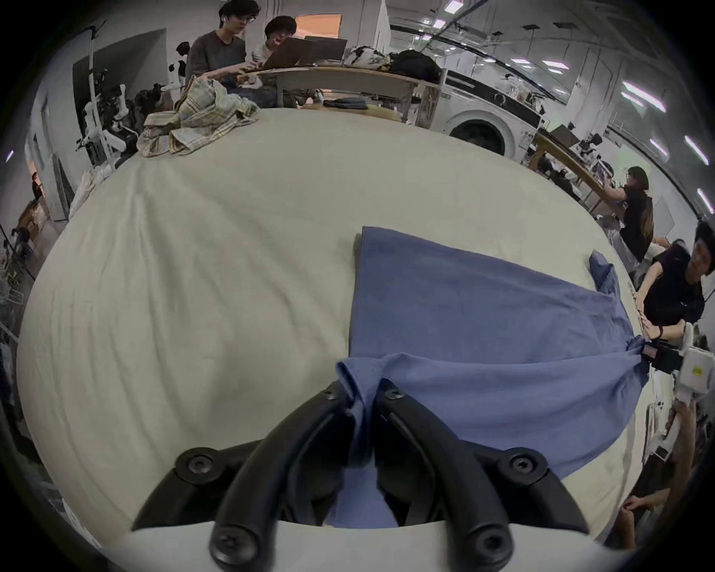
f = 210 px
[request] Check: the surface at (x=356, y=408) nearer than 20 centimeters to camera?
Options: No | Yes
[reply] Yes
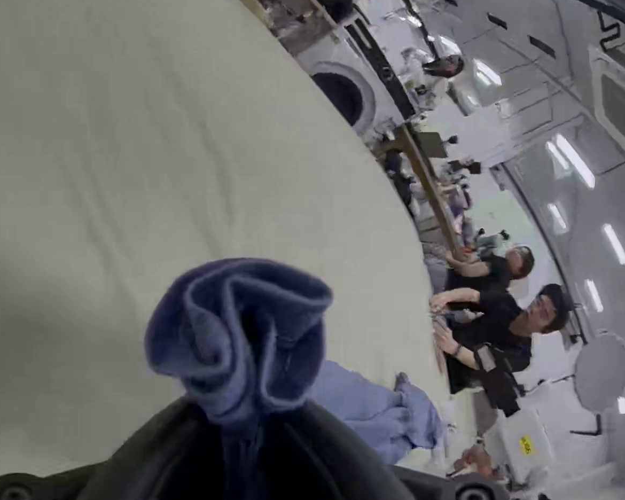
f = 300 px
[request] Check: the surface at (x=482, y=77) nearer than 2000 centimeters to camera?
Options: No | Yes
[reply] Yes
